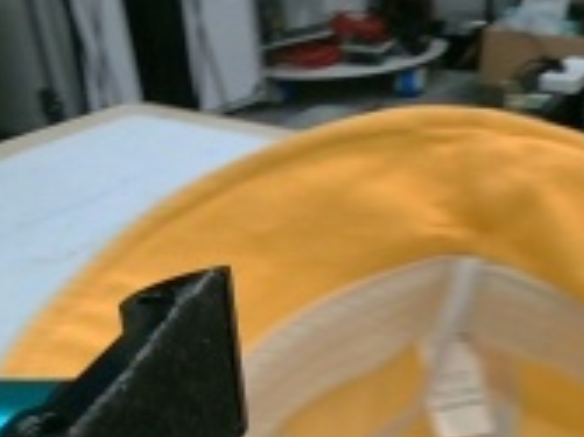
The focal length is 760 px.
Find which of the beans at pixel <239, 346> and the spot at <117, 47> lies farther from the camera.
I don't see the beans anywhere in the frame.
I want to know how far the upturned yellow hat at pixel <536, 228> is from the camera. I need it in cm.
It's about 19.5 centimeters away.
